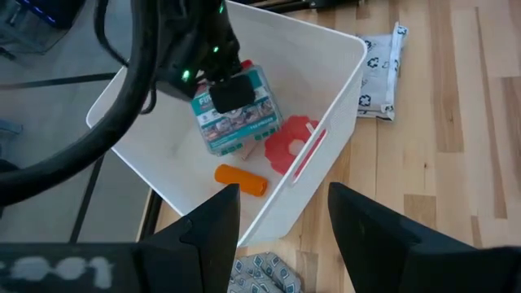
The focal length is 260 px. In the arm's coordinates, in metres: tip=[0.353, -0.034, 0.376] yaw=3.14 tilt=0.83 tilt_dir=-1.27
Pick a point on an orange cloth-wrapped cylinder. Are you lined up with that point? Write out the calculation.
Orange cloth-wrapped cylinder: pixel (230, 175)
Spot straight below the gripper: (341, 251)
Error right in the picture ≈ -0.193 m
Error up in the picture ≈ 0.145 m
Picture right, in the arm's axes = (cos(yaw), sin(yaw)) = (cos(3.14), sin(3.14)) = (-1.000, 0.002)
Picture up, in the arm's axes = (-sin(yaw), cos(yaw)) = (-0.002, -1.000)
Move = error right × picture right + error up × picture up = -0.193 × (-1.000, 0.002) + 0.145 × (-0.002, -1.000) = (0.193, -0.145) m
New position = tip + move = (0.353, -0.034) + (0.193, -0.145) = (0.546, -0.179) m
Distance to move = √(0.193² + (-0.145)²) = 0.241 m
Lined up (within 0.02 m)? 0.241 ≥ 0.02, so no
